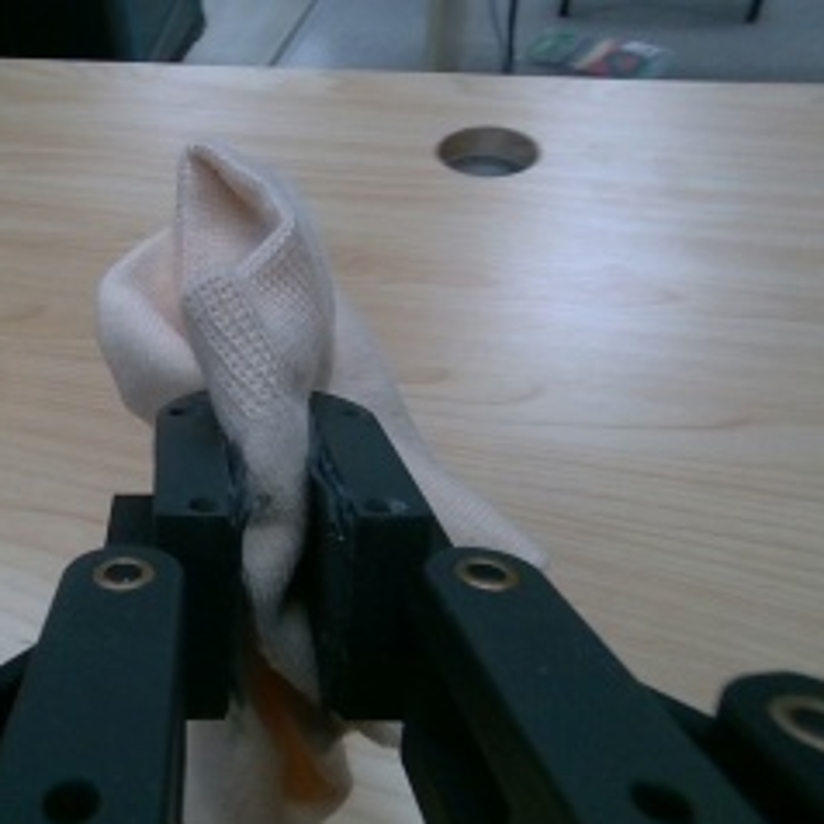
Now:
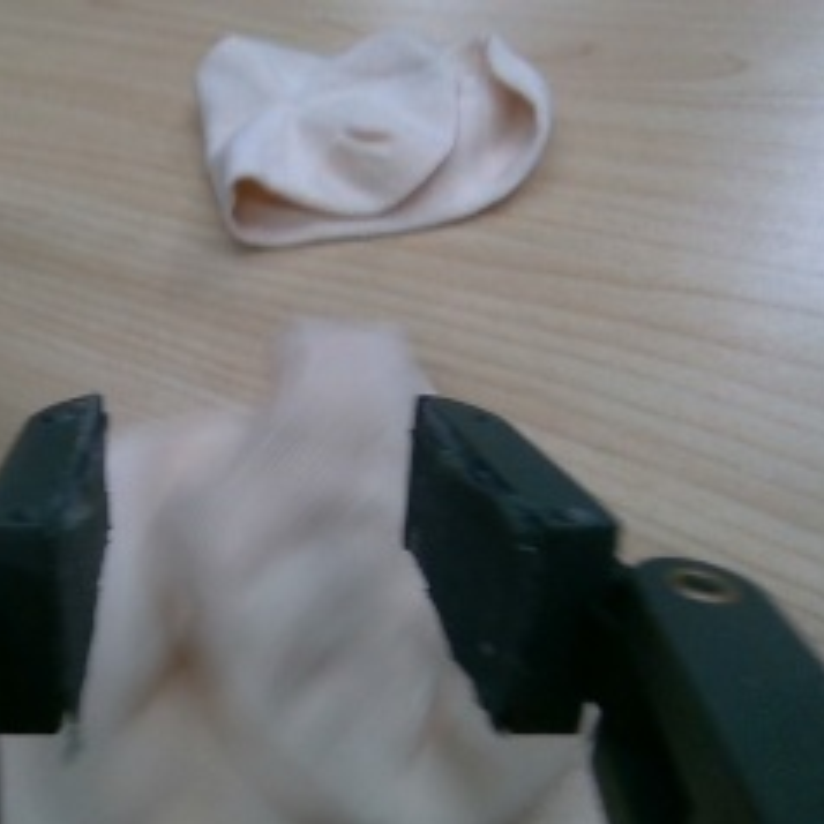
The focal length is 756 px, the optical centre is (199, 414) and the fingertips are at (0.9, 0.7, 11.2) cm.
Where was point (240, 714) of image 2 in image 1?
out of view
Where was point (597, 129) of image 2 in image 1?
[19, 380]
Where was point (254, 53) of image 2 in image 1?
out of view
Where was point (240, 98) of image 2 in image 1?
out of view
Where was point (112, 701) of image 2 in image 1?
out of view
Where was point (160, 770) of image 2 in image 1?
out of view
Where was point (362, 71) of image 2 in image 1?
out of view
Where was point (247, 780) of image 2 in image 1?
out of view
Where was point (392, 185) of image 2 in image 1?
out of view
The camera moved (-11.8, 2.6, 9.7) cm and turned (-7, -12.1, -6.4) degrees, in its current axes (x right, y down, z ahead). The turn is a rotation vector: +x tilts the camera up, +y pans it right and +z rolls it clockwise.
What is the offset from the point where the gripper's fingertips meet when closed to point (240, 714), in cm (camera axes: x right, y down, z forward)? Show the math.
Match in image 1: out of view, so can't triangulate
Depth by eye ~ 11.7 cm
Right of the camera = (x - centre x) * depth / focal length = (240 - 199) * 11.7 / 756 = 0.6 cm
Down from the camera = (y - centre y) * depth / focal length = (714 - 414) * 11.7 / 756 = 4.6 cm
From the fingertips = (right, down, depth) - fingertips = (0.6, 4.6, 11.7) - (0.9, 0.7, 11.2) = (-0.3, 3.9, 0.5) cm
Would the fingertips close on that exact spot? no
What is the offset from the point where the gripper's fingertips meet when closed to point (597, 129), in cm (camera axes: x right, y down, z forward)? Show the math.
Match in image 1: (19, 380)
Lens distortion: small
Corrected for the turn = (19, 380) rotated by (7, 12.1, 6.4) degrees = (190, 278)
Disparity in x = 190 - 597 = -407 px
Pixels from centre = 190 - 199 = -9 px
Depth = (focal length * move right - pixels from centre * move ahead) / disparity = (756 * (-11.8) - (-9) * 9.7) / (-407) = (-8920.8 - (-87.3)) / (-407) = -8833.5 / (-407) = 21.7 cm
Right of the camera = (x - centre x) * depth / focal length = (597 - 199) * 21.7 / 756 = 11.4 cm
Down from the camera = (y - centre y) * depth / focal length = (129 - 414) * 21.7 / 756 = -8.2 cm
From the fingertips = (right, down, depth) - fingertips = (11.4, -8.2, 21.7) - (0.9, 0.7, 11.2) = (10.5, -8.9, 10.5) cm
Would the fingertips close on that exact spot? no
